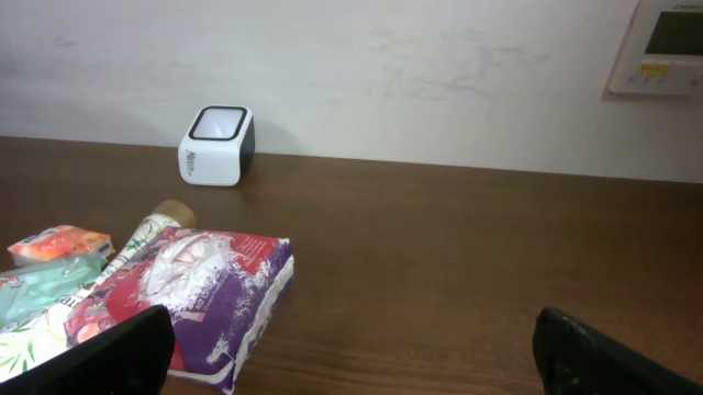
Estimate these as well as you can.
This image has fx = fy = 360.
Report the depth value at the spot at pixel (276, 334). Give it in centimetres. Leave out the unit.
30.1
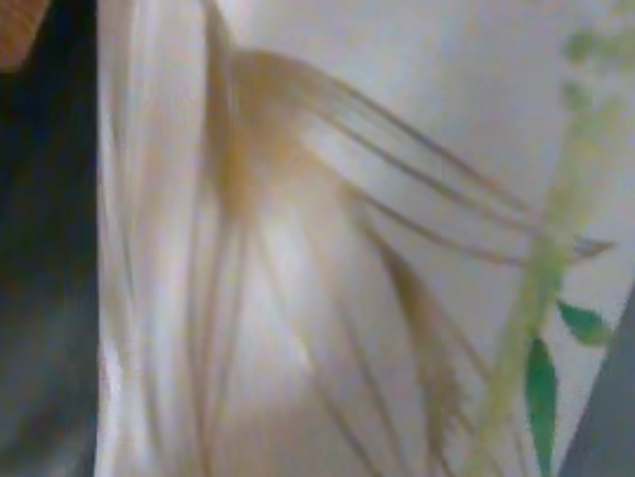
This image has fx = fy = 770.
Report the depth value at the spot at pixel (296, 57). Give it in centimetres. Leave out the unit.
5.8
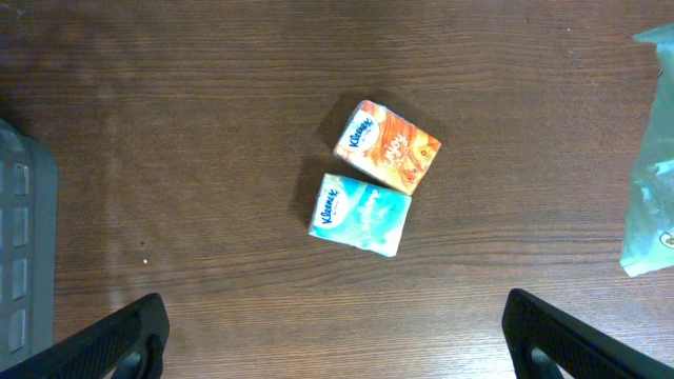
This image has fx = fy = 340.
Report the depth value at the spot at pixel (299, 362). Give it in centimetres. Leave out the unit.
29.6
